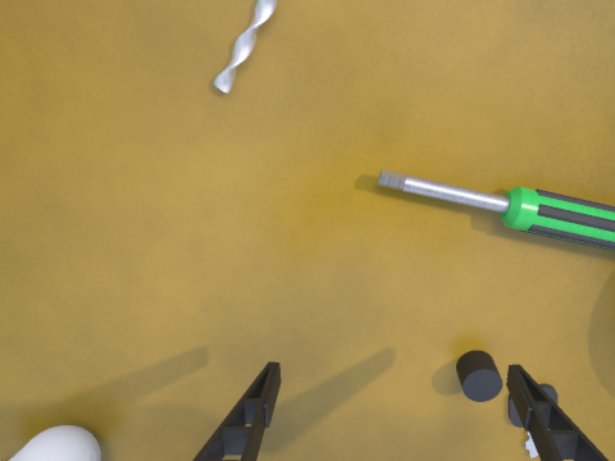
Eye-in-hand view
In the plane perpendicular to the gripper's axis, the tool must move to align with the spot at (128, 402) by 12.6 centimetres left and 5.0 centimetres down.
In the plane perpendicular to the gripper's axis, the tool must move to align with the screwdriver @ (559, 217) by 6.4 centimetres right and 5.0 centimetres up.
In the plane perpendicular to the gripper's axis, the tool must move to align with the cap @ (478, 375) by 4.0 centimetres right and 2.7 centimetres down.
